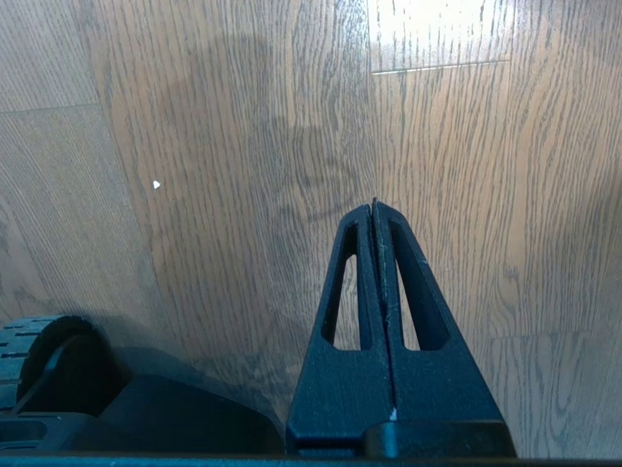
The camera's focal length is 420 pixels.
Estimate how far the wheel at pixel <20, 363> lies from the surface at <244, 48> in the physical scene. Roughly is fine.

355 millimeters

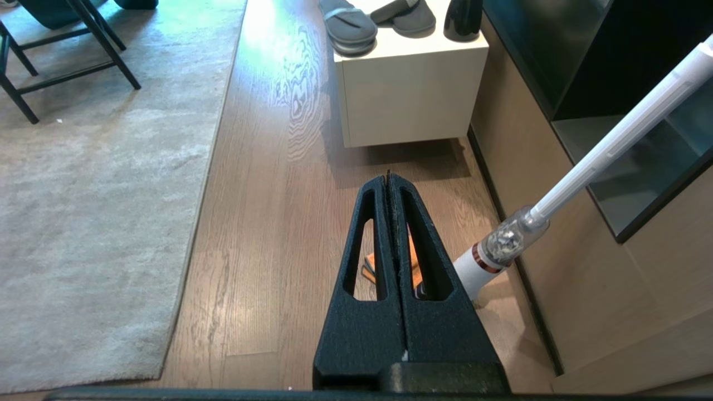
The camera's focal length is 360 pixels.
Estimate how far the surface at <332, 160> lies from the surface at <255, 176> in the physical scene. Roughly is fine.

263 millimeters

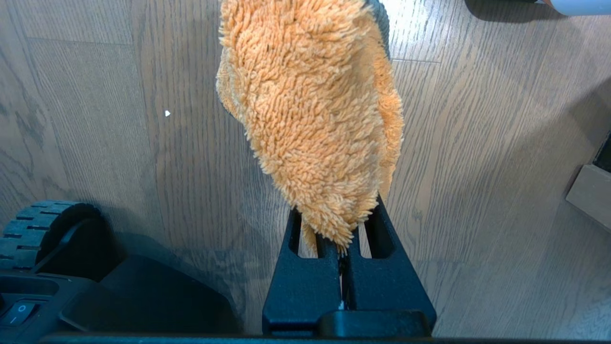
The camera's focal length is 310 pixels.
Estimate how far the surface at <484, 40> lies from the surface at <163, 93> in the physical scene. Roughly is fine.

409 millimeters

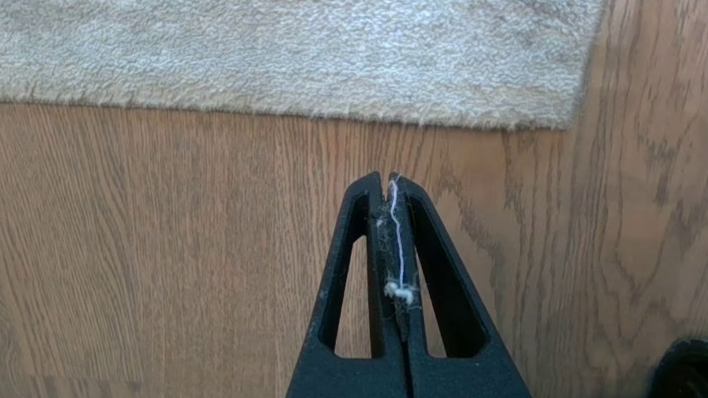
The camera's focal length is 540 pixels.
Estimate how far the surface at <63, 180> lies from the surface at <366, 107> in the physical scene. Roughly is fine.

266 millimeters

